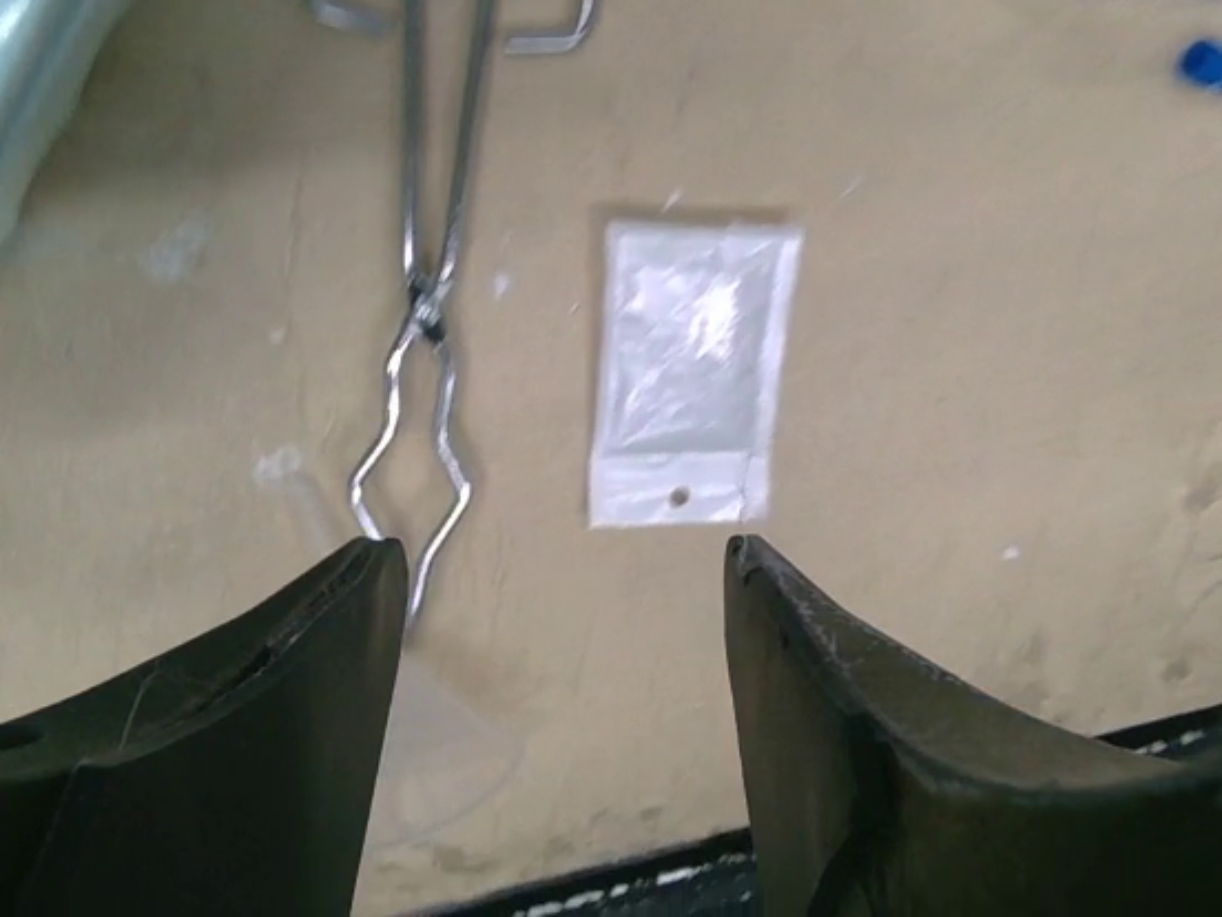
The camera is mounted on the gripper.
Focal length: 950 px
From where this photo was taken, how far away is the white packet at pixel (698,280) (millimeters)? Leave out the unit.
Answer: 280
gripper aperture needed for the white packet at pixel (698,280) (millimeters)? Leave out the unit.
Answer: 56
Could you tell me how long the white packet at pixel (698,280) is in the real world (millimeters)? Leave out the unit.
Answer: 96
